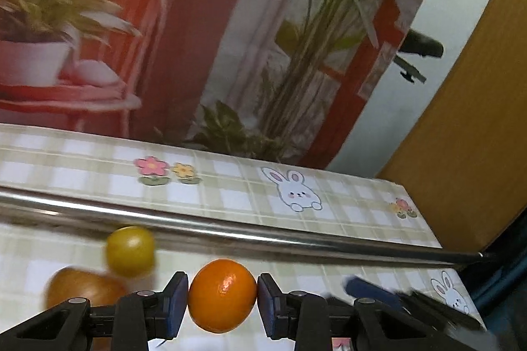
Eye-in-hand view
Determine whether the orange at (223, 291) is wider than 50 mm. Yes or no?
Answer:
no
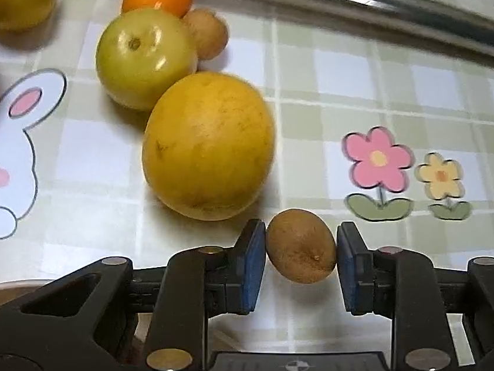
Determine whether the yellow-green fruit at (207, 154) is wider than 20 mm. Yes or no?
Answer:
yes
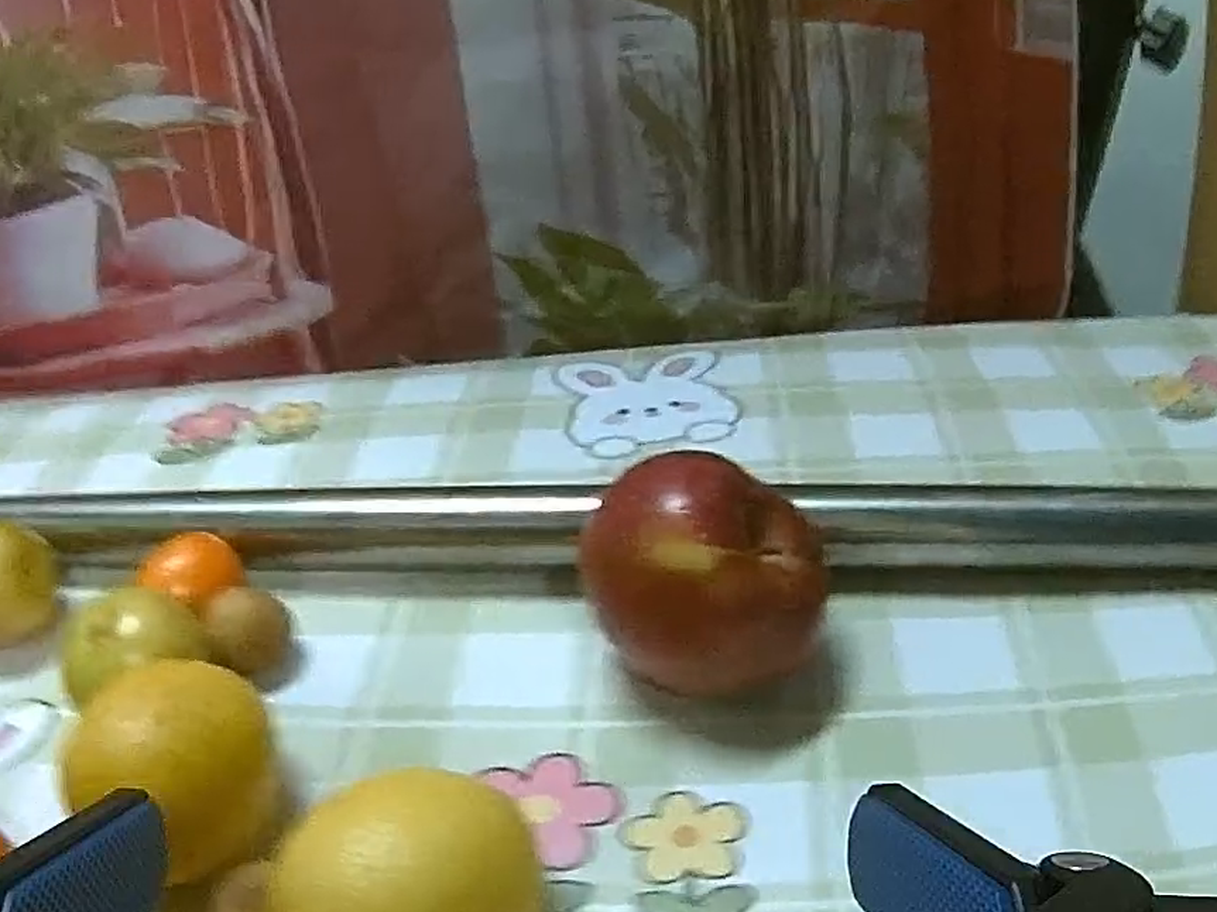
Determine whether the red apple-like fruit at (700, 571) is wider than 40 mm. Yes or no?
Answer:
yes
